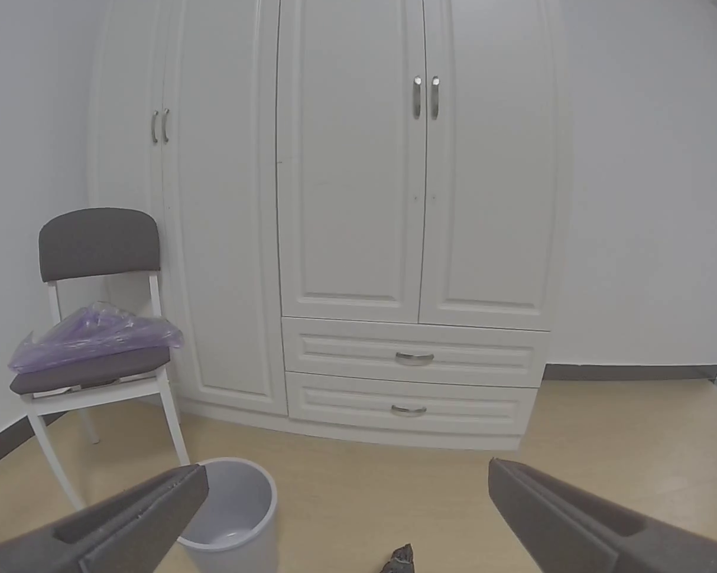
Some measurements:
From the lens, the spot at (407, 166) is about 76.1 centimetres away.
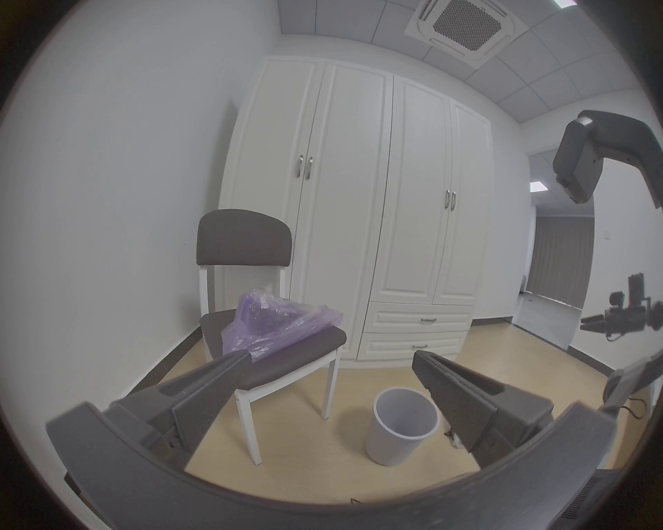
From the lens, the spot at (293, 317) is about 52.8 centimetres away.
